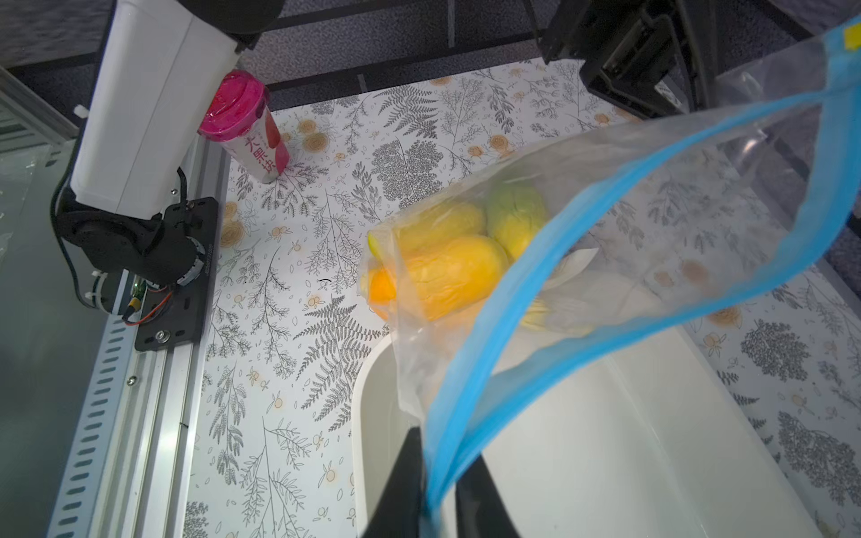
How far would the fingers have to move in a straight line to touch the pink-lidded cup? approximately 16.0 inches
